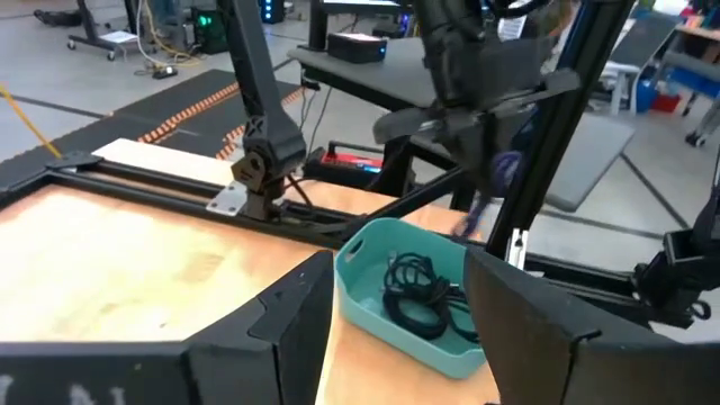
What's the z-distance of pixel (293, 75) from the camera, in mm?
3886 millimetres
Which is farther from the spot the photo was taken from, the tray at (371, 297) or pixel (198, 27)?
pixel (198, 27)
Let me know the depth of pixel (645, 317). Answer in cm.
50.7 centimetres
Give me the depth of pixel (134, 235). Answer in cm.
52.3 centimetres
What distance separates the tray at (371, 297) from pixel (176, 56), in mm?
4413 millimetres
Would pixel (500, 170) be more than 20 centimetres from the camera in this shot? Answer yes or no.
yes
